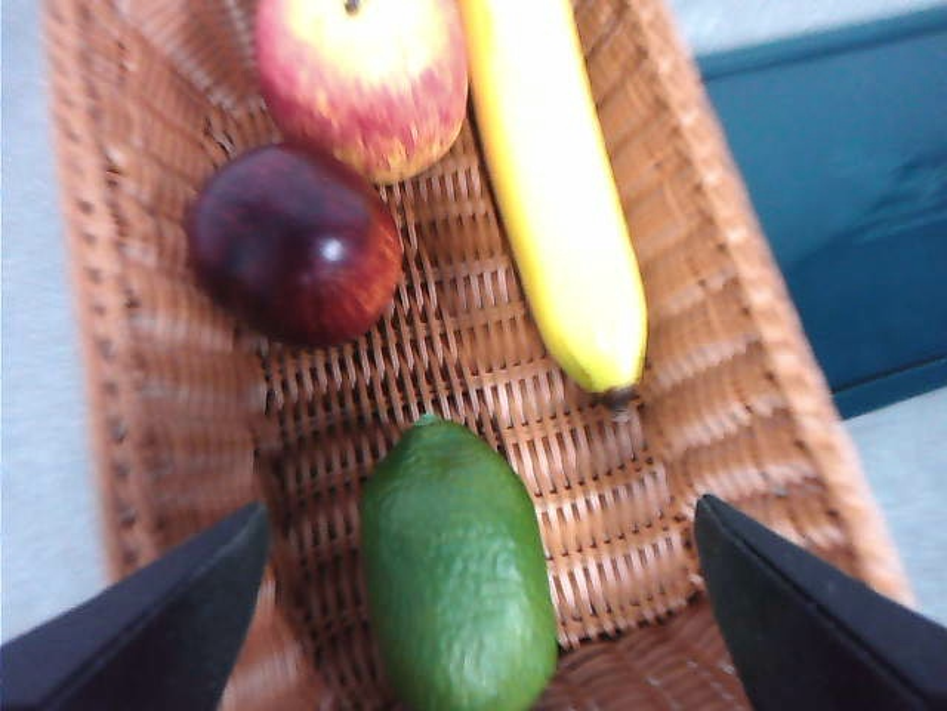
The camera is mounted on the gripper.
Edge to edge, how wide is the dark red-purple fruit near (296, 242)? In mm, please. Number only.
64
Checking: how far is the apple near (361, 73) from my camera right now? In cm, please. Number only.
20.2
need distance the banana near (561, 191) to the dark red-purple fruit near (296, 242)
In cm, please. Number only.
8.7
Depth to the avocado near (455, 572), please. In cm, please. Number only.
17.4
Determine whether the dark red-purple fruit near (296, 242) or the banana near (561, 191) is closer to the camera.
dark red-purple fruit
